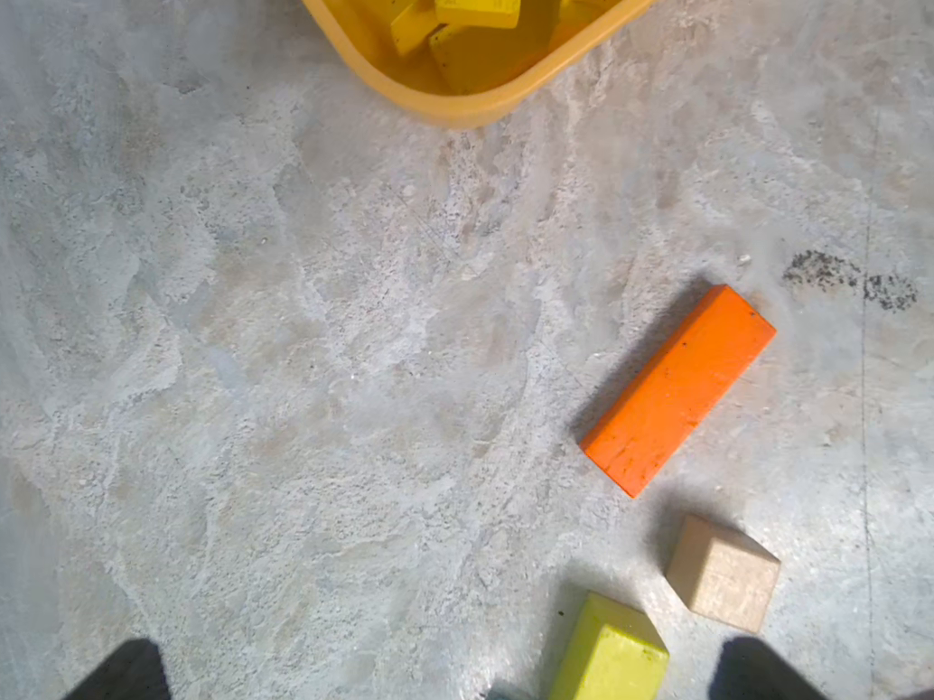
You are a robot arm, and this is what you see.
How wide should I open the fingers to get around the orange bar? (in millimetres) A rough figure will do. Answer: Approximately 30 millimeters.
What is the true length of the orange bar, not its size in pixels? (in millimetres) A rough figure will do. Answer: 88 millimeters, roughly.
How far apart, point to point, are the short yellow block near (614, 660) and the orange bar near (723, 337)? (in millimetres) A rough figure will do. Answer: That's roughly 128 millimeters.
